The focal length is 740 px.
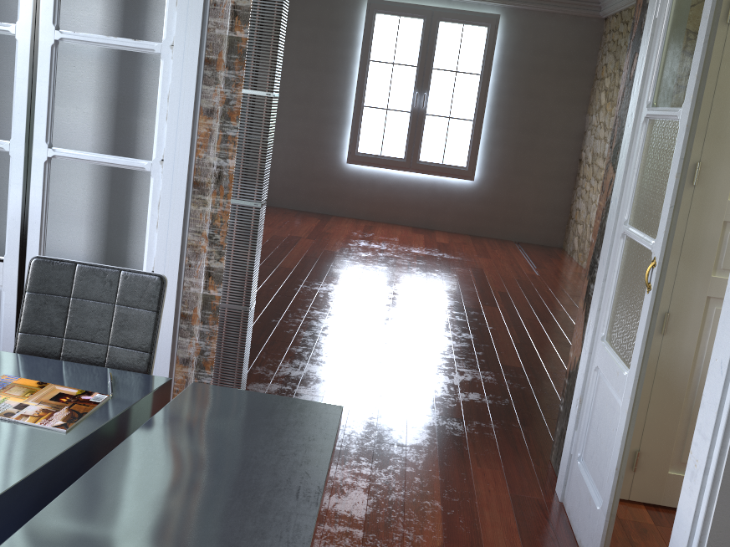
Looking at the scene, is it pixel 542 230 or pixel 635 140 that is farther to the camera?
pixel 542 230

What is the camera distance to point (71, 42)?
8.65 ft

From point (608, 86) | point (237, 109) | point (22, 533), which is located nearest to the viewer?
point (22, 533)

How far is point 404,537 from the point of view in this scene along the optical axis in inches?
107

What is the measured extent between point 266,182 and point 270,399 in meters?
0.92

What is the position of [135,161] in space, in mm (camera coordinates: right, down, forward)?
(-856, -418, 2717)

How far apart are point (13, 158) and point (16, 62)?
0.36 meters

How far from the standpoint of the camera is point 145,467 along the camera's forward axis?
1.66 m

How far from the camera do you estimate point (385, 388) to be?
4.04 meters

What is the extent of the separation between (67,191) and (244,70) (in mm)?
1077

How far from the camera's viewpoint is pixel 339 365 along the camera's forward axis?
427 centimetres

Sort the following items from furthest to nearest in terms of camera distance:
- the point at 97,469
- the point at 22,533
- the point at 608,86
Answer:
the point at 608,86 → the point at 97,469 → the point at 22,533

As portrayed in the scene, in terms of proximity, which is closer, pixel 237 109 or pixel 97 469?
pixel 97 469

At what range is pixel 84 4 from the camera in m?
2.93

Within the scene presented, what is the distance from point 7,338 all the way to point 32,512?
58.7 inches

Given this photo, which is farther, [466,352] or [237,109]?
[466,352]

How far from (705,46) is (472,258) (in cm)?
564

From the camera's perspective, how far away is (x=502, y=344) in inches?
200

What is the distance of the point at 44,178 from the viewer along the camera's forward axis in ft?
9.02

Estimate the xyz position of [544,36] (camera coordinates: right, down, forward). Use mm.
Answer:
(2141, -2821, 8689)

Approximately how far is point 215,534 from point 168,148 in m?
1.61

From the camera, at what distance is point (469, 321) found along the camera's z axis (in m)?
5.51

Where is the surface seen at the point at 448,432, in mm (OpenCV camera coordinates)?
(399, 759, 3617)
